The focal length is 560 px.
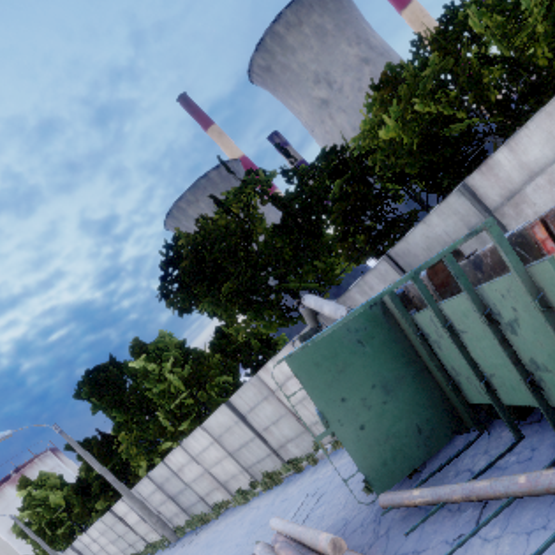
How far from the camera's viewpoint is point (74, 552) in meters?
49.3

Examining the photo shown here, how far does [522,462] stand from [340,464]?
30.8 feet

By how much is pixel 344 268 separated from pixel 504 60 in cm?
1173

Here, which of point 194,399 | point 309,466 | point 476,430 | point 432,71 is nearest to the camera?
point 476,430

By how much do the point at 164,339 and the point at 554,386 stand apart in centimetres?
2528

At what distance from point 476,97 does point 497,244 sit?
909cm

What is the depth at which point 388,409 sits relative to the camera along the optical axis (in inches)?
428

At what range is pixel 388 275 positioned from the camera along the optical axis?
14.7 meters

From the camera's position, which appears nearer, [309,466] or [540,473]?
[540,473]

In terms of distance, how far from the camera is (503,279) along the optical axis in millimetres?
6667

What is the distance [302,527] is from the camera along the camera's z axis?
11.1 metres

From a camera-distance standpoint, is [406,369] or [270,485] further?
[270,485]

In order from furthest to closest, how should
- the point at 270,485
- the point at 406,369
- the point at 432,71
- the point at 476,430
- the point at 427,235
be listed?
the point at 270,485 > the point at 427,235 > the point at 432,71 > the point at 406,369 > the point at 476,430

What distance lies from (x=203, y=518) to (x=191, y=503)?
3.31m

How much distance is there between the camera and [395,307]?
1041cm

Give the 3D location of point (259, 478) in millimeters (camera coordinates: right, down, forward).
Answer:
(-661, 8988, 24883)

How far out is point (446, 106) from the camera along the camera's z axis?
13.3 m

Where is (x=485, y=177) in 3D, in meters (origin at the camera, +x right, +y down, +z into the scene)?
(4.58, -2.18, 11.95)

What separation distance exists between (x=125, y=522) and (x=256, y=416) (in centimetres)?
2101

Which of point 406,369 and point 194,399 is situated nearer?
point 406,369

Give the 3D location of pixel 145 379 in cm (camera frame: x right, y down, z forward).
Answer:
(-627, 524, 2949)

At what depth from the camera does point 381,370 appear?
36.1 feet

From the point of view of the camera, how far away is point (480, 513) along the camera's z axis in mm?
7710
